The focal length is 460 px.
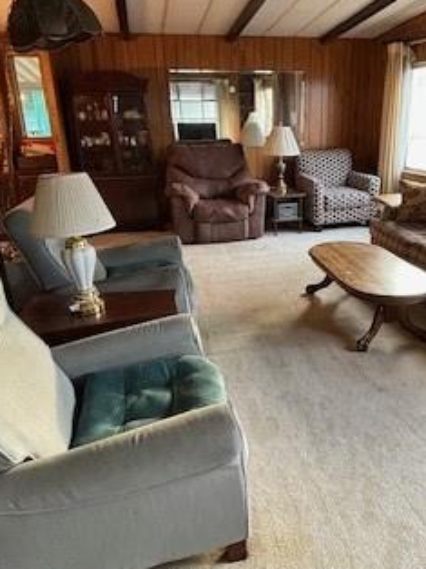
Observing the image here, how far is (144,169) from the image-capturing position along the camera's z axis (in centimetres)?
573

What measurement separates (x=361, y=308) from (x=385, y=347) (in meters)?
0.59

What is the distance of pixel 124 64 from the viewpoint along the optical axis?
5.54 metres

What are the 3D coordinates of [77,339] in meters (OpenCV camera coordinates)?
(-0.56, 0.23, 2.06)

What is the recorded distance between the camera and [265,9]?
4527 mm

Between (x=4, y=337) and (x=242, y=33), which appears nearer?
(x=4, y=337)

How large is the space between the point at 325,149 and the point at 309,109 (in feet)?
1.82

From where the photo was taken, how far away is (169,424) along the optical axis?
128 centimetres

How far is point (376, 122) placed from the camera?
19.2 feet

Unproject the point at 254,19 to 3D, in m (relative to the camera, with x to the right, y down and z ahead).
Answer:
(0.47, -2.82, 4.82)

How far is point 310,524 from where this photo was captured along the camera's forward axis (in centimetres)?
161

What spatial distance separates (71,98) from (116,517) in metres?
5.05

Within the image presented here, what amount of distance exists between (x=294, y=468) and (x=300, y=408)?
411 mm

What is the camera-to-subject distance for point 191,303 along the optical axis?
10.0ft

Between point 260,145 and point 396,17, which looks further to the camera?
point 260,145

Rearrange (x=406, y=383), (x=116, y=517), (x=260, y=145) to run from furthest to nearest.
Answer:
(x=260, y=145) → (x=406, y=383) → (x=116, y=517)

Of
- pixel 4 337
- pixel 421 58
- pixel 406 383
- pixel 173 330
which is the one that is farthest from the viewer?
pixel 421 58

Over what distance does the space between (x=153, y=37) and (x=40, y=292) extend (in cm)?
406

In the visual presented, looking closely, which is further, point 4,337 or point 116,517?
point 4,337

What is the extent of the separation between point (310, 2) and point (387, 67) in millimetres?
1349

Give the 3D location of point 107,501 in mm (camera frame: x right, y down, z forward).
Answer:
(-264, 568, 1267)

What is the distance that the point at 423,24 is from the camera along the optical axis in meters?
4.49

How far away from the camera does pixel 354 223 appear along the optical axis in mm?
5571
